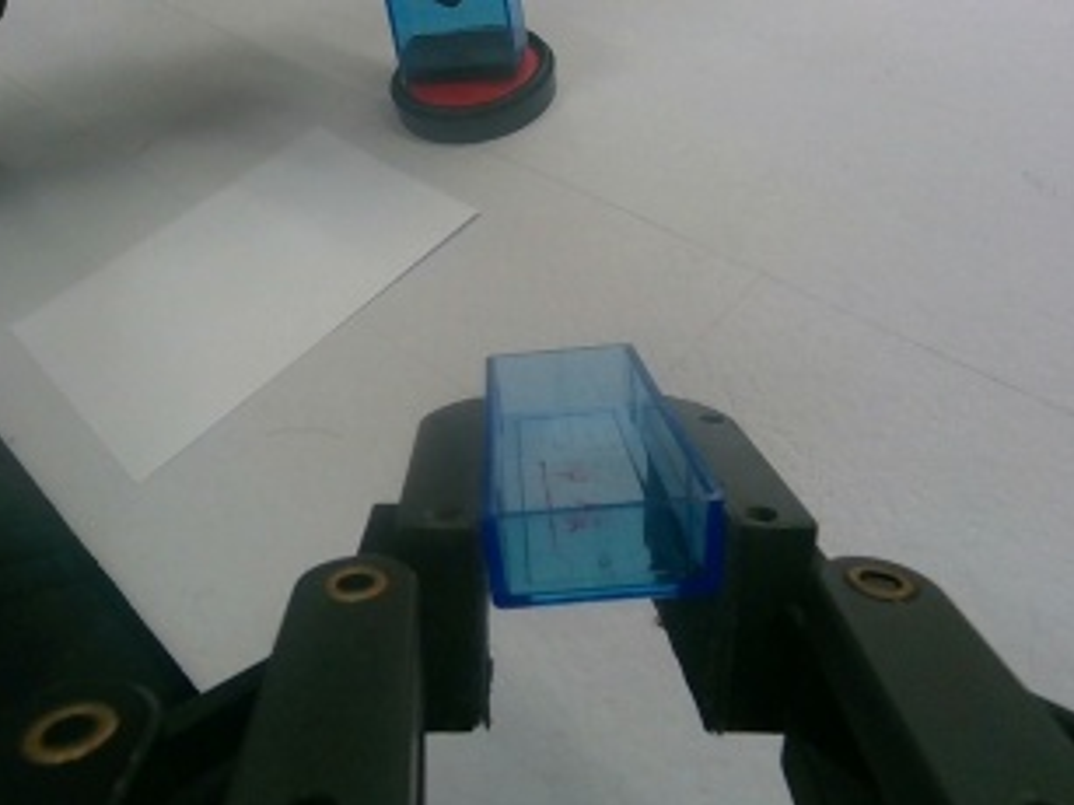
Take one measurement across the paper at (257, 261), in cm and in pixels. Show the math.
Actual span ~ 14.6 cm
Endpoints: (73, 407), (381, 164)
Span in the image = sqrt((381 - 73)**2 + (407 - 164)**2) = 392 px
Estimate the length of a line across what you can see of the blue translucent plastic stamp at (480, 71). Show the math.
Actual span ~ 6.2 cm
Endpoints: (397, 71), (550, 71)
Span in the image = 550 - 397 = 153 px
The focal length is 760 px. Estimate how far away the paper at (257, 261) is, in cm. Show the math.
Distance = focal length * actual span / span in the image = 760 * 14.6 / 392 = 28.3 cm
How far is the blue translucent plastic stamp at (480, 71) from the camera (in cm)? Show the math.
Distance = focal length * actual span / span in the image = 760 * 6.2 / 153 = 30.8 cm
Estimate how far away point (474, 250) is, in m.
0.268
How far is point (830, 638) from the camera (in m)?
0.067
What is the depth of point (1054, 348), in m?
0.208
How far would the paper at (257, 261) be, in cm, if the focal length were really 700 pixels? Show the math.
Distance = focal length * actual span / span in the image = 700 * 14.6 / 392 = 26.1 cm
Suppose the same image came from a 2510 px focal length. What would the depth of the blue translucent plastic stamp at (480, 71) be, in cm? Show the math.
Distance = focal length * actual span / span in the image = 2510 * 6.2 / 153 = 101.7 cm
